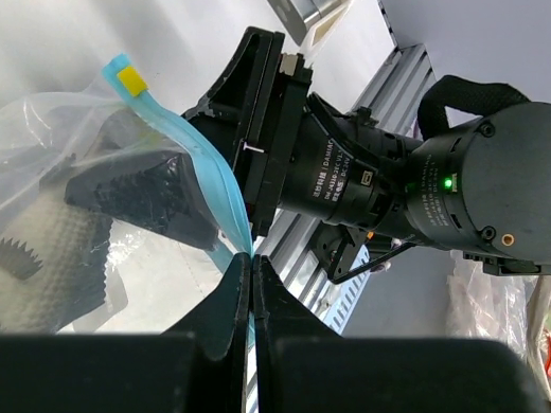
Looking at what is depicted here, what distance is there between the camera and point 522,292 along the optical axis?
2.136ft

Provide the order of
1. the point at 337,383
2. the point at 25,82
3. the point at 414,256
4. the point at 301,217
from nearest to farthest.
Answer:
the point at 337,383 < the point at 25,82 < the point at 301,217 < the point at 414,256

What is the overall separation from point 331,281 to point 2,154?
0.330 meters

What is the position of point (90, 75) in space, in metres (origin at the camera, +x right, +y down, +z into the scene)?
(-0.126, -0.089, 0.277)

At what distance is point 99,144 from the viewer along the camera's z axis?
28.5 centimetres

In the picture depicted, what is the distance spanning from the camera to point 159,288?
0.313 meters

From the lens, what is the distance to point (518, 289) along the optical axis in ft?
2.091

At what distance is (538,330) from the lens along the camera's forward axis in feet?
3.152

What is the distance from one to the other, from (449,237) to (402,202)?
0.041 meters

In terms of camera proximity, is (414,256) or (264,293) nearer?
(264,293)

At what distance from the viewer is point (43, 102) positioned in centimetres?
25.5

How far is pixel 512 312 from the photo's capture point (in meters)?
0.624

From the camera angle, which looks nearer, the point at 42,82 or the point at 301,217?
the point at 42,82

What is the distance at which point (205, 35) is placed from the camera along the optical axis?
0.348 m

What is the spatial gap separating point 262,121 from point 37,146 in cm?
16.2

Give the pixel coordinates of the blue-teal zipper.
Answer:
[197, 157]

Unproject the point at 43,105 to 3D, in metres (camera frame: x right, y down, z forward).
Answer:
(-0.146, -0.064, 0.255)

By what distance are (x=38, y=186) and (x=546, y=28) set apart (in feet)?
2.056
